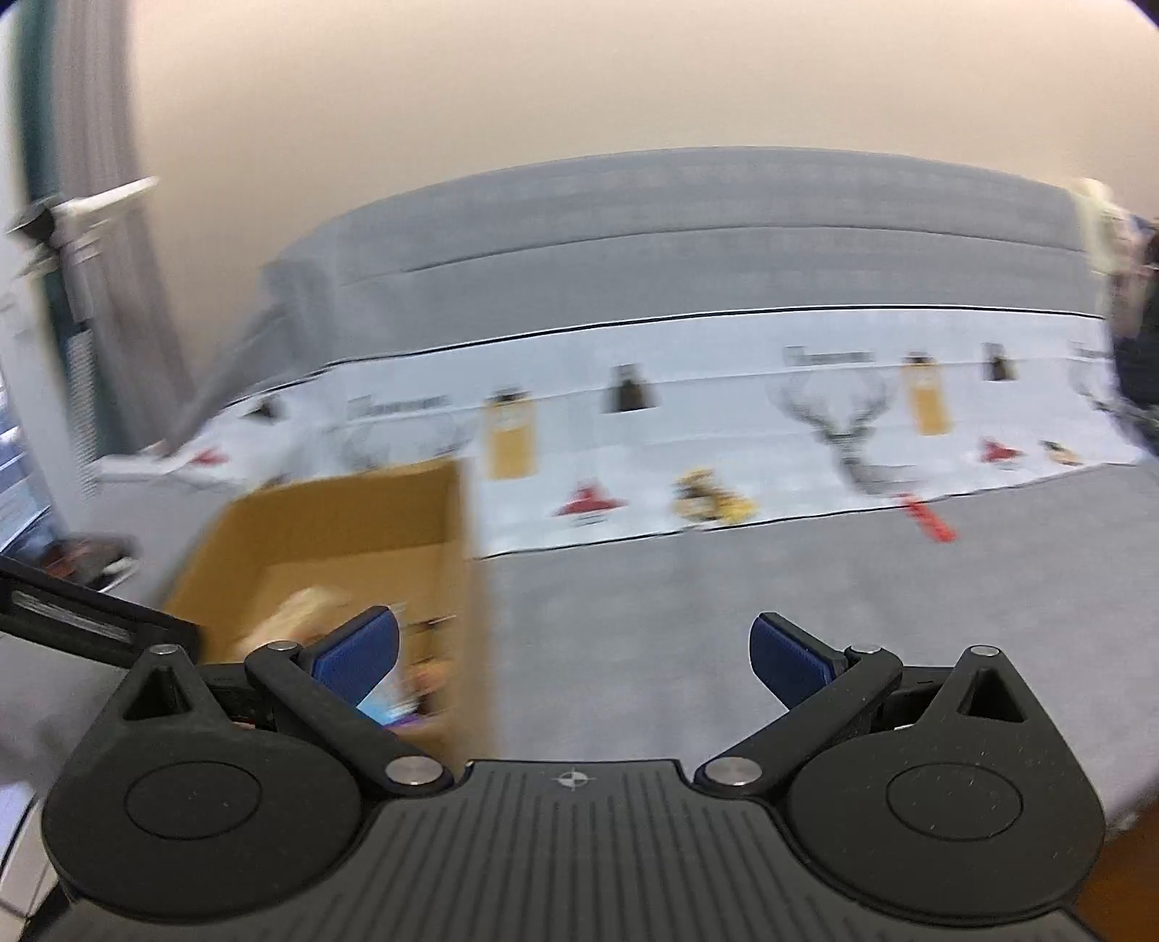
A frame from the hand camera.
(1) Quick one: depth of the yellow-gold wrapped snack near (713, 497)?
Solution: Somewhere near 26.1 in.
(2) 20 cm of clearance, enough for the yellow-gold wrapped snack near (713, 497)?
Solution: yes
